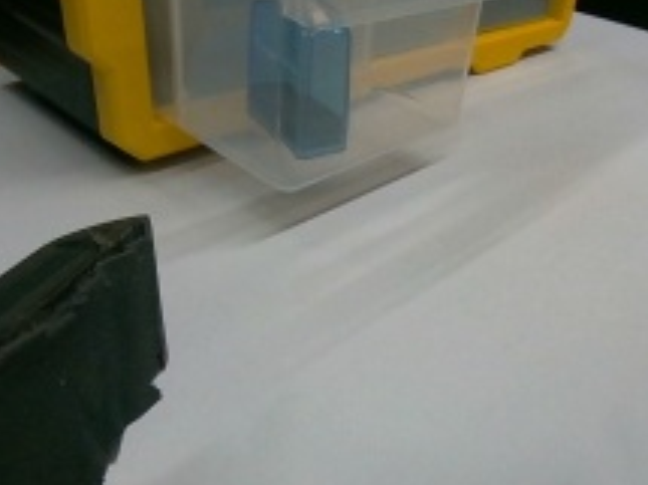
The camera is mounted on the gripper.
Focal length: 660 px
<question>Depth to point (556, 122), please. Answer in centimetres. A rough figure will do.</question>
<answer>roughly 39 centimetres</answer>
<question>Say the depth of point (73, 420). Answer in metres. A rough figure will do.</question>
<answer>roughly 0.08 metres</answer>
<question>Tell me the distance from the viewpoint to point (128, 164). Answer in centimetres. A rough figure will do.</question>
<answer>roughly 32 centimetres</answer>
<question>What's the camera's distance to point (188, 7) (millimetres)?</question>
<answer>roughly 253 millimetres</answer>
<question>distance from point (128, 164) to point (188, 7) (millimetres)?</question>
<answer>roughly 91 millimetres</answer>
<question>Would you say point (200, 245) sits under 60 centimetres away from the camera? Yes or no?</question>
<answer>yes</answer>
